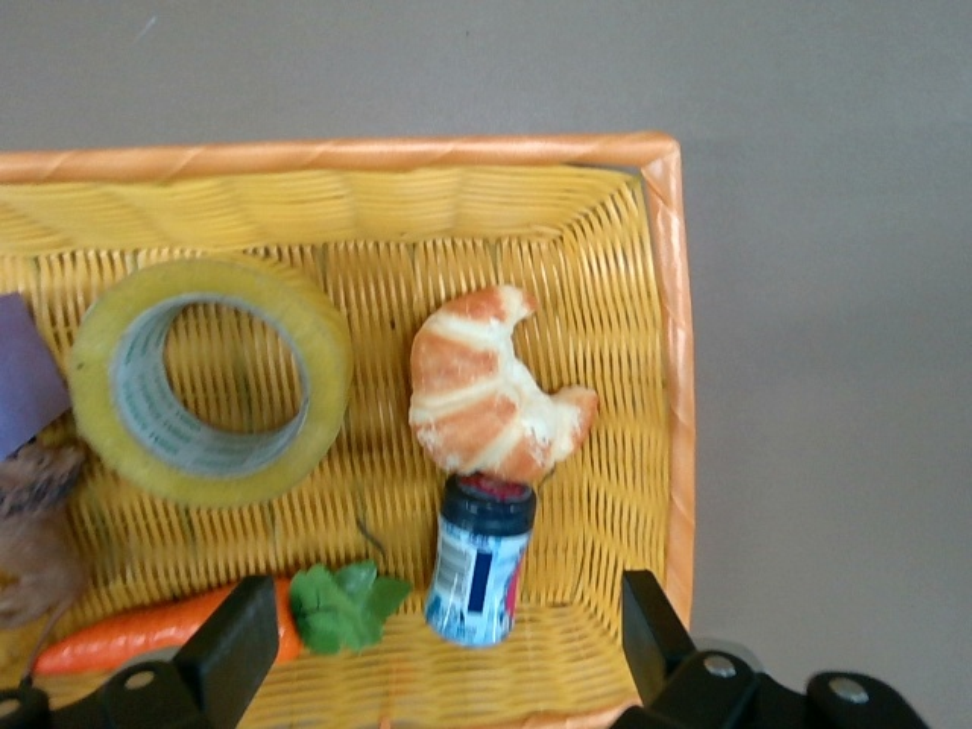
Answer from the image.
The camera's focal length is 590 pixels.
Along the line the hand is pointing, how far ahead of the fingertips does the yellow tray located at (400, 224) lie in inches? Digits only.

4.6

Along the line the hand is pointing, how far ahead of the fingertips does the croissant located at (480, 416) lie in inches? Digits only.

4.2

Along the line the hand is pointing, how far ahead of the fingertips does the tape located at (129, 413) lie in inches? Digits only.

3.7

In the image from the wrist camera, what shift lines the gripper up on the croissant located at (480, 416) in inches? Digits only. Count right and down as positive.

[0.3, -1.0]

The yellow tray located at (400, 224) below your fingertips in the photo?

no

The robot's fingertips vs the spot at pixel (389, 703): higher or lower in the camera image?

higher

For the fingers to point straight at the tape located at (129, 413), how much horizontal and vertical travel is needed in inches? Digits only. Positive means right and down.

[-5.7, -1.1]

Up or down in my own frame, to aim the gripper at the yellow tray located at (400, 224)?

up

